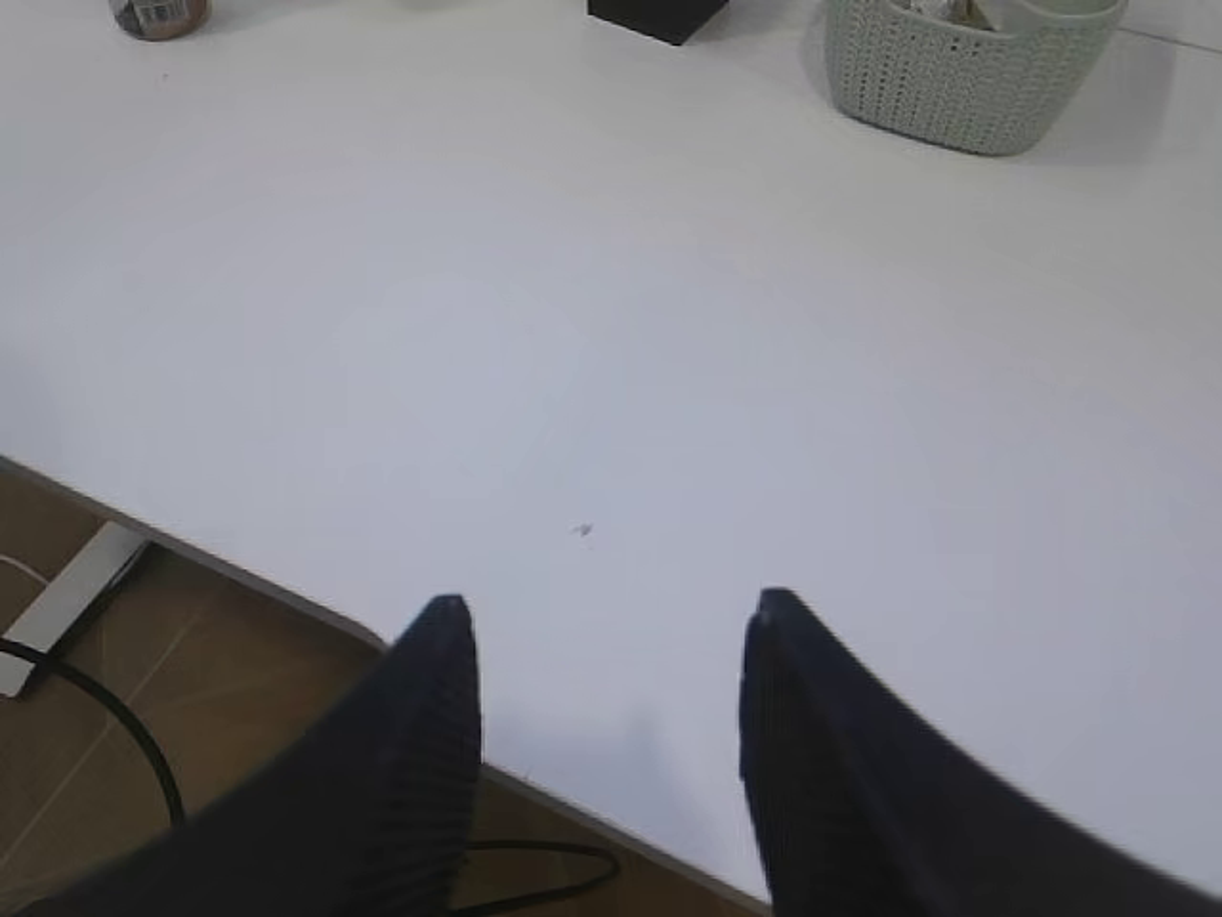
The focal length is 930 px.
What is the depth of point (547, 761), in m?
0.321
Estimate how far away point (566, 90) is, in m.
0.563
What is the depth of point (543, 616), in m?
0.353
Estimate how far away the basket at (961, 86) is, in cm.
48.3
